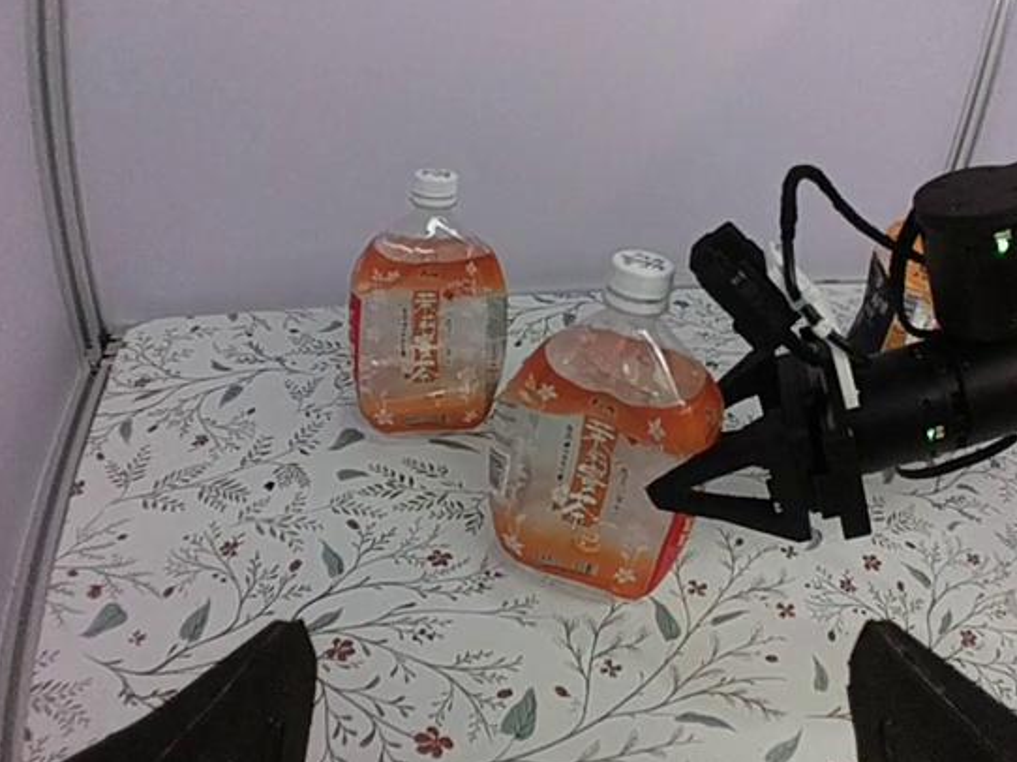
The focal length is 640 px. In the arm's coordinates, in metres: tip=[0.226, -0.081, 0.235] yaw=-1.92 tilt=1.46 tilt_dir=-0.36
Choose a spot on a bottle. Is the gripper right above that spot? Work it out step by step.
Bottle: pixel (612, 404)
Spot straight below the gripper: below the picture
Offset right in the picture ≈ 0.029 m
Offset up in the picture ≈ 0.187 m
Picture right, in the arm's axes = (cos(yaw), sin(yaw)) = (cos(-1.92), sin(-1.92)) = (-0.342, -0.940)
Picture up, in the arm's axes = (-sin(yaw), cos(yaw)) = (0.940, -0.342)
Move = offset right · picture right + offset up · picture up = 0.029 · (-0.342, -0.940) + 0.187 · (0.940, -0.342) = (0.166, -0.091) m
New position = tip + move = (0.226, -0.081) + (0.166, -0.091) = (0.392, -0.172) m
Length of the move = √(0.166² + (-0.091)²) = 0.189 m
Lined up (within 0.02 m)? 0.189 ≥ 0.02, so no
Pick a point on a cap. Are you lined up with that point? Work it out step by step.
Cap: pixel (642, 274)
Spot straight below the gripper: below the picture
Offset right in the picture ≈ 0.032 m
Offset up in the picture ≈ 0.205 m
Picture right, in the arm's axes = (cos(yaw), sin(yaw)) = (cos(-1.92), sin(-1.92)) = (-0.342, -0.940)
Picture up, in the arm's axes = (-sin(yaw), cos(yaw)) = (0.940, -0.342)
Move = offset right · picture right + offset up · picture up = 0.032 · (-0.342, -0.940) + 0.205 · (0.940, -0.342) = (0.182, -0.100) m
New position = tip + move = (0.226, -0.081) + (0.182, -0.100) = (0.408, -0.181) m
Length of the move = √(0.182² + (-0.100)²) = 0.208 m
Lined up (within 0.02 m)? 0.208 ≥ 0.02, so no
